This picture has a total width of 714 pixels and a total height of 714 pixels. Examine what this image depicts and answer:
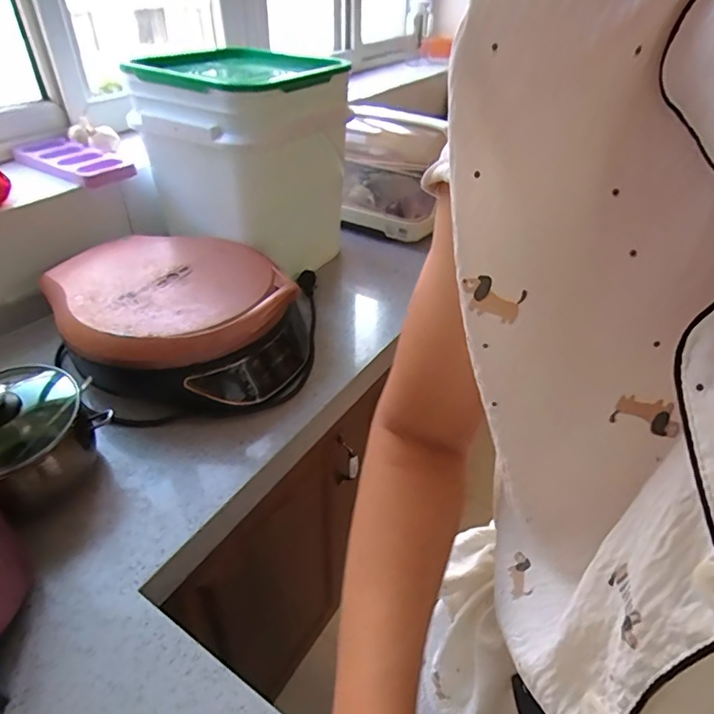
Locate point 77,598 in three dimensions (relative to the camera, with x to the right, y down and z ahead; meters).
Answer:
(-0.282, 0.245, 0.511)

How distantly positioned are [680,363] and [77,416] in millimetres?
593

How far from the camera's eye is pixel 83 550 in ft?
1.81

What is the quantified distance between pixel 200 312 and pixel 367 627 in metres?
0.50

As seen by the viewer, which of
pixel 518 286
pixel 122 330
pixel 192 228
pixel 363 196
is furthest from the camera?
pixel 363 196

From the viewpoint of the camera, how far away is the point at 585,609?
21.8 centimetres

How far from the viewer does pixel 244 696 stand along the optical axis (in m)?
0.45

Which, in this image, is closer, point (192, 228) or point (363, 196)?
point (192, 228)

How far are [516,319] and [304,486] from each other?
2.258 ft

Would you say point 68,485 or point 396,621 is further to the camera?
point 68,485

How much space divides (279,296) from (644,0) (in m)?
0.54

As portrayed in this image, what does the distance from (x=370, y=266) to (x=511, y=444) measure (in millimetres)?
873

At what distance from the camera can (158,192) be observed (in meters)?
0.95

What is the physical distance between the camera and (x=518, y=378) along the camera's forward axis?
22.5cm

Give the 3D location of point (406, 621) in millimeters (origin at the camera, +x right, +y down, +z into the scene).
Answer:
(29, 155, 296)

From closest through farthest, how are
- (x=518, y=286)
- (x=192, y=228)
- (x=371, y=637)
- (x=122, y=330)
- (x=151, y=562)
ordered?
(x=518, y=286), (x=371, y=637), (x=151, y=562), (x=122, y=330), (x=192, y=228)

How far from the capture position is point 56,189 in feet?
2.91

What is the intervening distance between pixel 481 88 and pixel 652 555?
181 millimetres

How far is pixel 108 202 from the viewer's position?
912 millimetres

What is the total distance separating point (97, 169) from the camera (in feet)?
2.93

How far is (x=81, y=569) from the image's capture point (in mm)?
534

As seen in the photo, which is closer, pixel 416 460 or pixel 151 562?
pixel 416 460

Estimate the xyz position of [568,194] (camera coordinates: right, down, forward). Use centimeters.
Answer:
(8.1, -6.2, 19.3)
